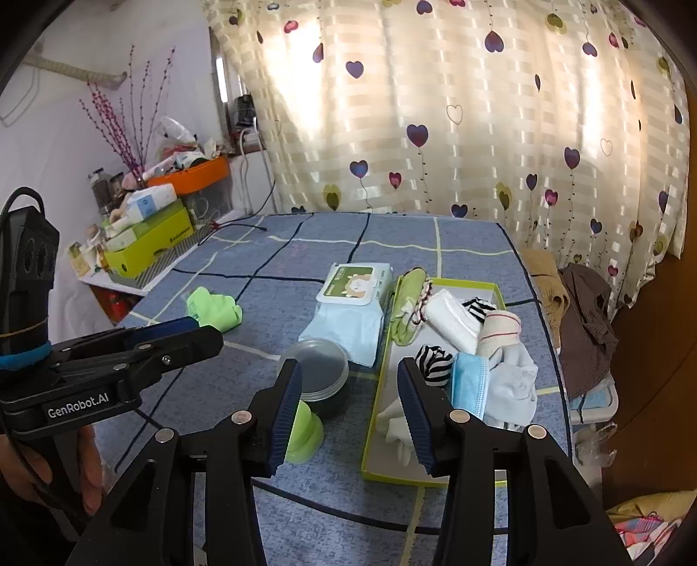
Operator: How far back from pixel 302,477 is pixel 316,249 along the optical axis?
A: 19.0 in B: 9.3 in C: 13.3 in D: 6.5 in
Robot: C
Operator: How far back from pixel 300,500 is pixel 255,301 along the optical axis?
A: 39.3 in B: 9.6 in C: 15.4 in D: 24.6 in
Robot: B
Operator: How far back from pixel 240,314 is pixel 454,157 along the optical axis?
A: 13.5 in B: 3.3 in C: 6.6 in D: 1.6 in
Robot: C
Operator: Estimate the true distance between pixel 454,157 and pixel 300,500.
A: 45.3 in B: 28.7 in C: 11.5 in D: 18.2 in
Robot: B
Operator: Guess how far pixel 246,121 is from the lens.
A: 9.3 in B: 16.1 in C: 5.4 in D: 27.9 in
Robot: D
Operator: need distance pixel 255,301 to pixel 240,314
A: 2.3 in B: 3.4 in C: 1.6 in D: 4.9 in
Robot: C
